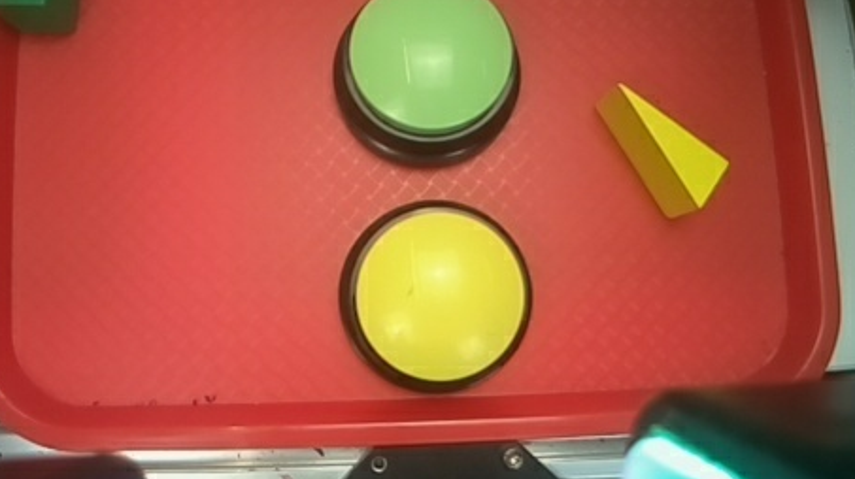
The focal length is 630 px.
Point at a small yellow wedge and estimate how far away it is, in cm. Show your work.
Position in the image: (661, 151)
Edge pixels: (598, 114), (708, 197)
Span in the image = sqrt((708 - 598)**2 + (197 - 114)**2) = 138 px
True span ~ 6.8 cm
Distance = focal length * true span / span in the image = 630 * 6.8 / 138 = 31.0 cm
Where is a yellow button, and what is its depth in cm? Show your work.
Position in the image: (436, 293)
Edge pixels: (394, 220), (485, 370)
Span in the image = sqrt((485 - 394)**2 + (370 - 220)**2) = 175 px
True span ~ 7.8 cm
Distance = focal length * true span / span in the image = 630 * 7.8 / 175 = 28.1 cm
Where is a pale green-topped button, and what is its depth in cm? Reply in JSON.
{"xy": [429, 63], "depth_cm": 28.2}
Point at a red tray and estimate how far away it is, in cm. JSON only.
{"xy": [165, 261], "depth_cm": 30.9}
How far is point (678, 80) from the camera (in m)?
0.321
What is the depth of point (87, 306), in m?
0.307
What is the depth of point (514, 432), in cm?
29.2
